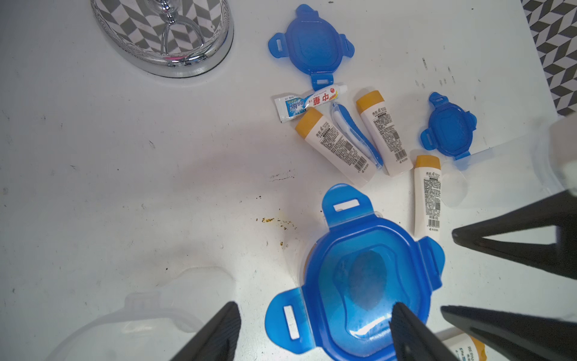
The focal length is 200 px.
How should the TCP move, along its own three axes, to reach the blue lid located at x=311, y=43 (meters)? 0.007m right, 0.139m up, 0.291m forward
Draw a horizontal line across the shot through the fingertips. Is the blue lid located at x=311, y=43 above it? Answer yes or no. yes
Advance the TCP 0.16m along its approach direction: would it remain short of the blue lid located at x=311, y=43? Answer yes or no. yes
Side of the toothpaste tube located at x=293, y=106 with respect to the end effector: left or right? left
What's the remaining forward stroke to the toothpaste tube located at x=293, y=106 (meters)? ~0.232m
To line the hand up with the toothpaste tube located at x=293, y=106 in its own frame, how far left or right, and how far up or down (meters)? 0.017m left, 0.064m up
